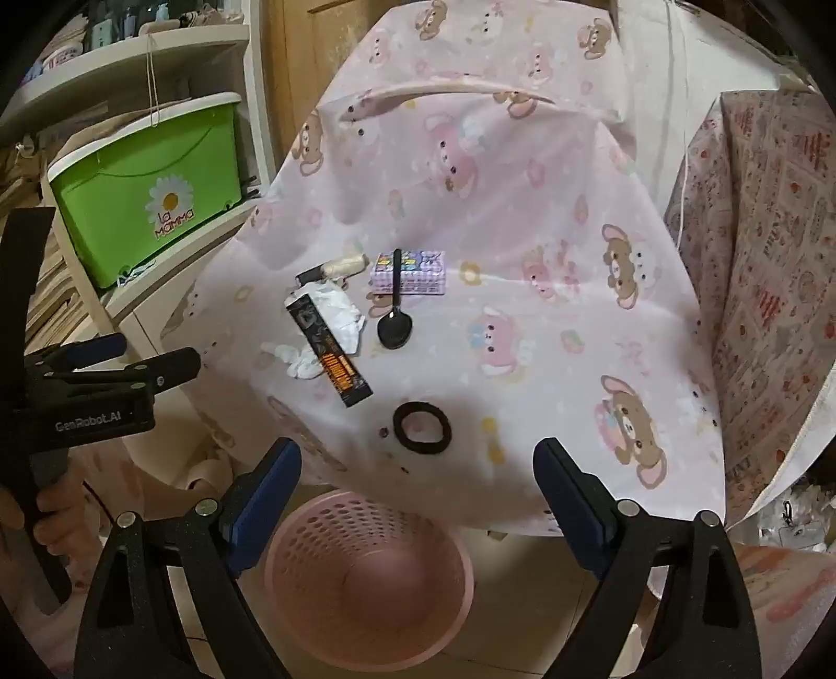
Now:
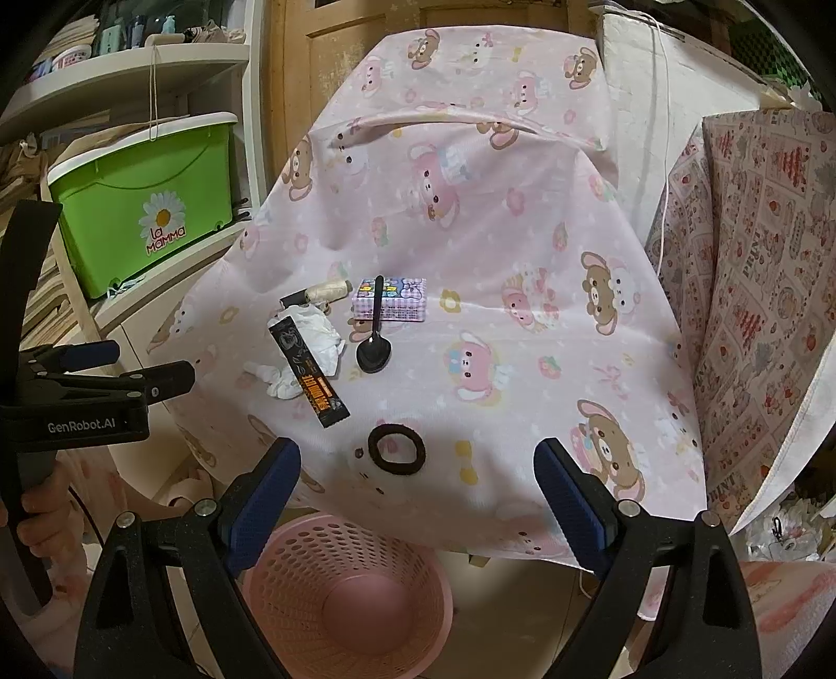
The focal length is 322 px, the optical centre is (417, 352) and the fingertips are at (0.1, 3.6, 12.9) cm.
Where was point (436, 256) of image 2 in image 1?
[455, 228]
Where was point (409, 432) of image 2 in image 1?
[434, 409]
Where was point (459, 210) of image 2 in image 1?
[477, 181]
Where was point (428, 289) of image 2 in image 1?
[448, 262]
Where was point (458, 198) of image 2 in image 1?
[477, 169]
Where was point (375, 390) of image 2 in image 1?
[398, 368]
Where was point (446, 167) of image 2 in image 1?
[463, 137]
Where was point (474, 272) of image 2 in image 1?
[494, 244]
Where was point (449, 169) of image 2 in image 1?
[466, 139]
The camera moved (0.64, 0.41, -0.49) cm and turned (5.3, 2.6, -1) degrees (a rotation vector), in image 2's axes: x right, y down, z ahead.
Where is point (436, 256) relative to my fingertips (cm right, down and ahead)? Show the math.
Match in image 1: (455, 228)
Lens distortion: small
With the camera's turn undone = (455, 228) rotated by (-5.3, -2.6, 1) degrees = (441, 262)
Parallax in y = 262 - 256 = 6 px, too small to triangulate
Estimated depth: about 33.2 cm
Right of the camera: about 2.0 cm
Down from the camera: about -10.3 cm
From the fingertips = (right, down, depth) - fingertips = (2.0, -10.3, 33.2) - (0.1, 3.6, 12.9) = (1.9, -13.9, 20.3) cm
Is that point where the fingertips would close? no
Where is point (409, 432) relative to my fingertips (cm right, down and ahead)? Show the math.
Match in image 1: (434, 409)
Lens distortion: small
With the camera's turn undone = (434, 409) rotated by (-5.3, -2.6, 1) degrees = (418, 440)
Parallax in x = 418 - 409 = 9 px, too small to triangulate
Estimated depth: about 21.2 cm
Right of the camera = (x - centre x) * depth / focal length = (409 - 417) * 21.2 / 322 = -0.5 cm
Down from the camera = (y - centre y) * depth / focal length = (432 - 352) * 21.2 / 322 = 5.3 cm
From the fingertips = (right, down, depth) - fingertips = (-0.5, 5.3, 21.2) - (0.1, 3.6, 12.9) = (-0.6, 1.7, 8.3) cm
Is that point where the fingertips would close? no
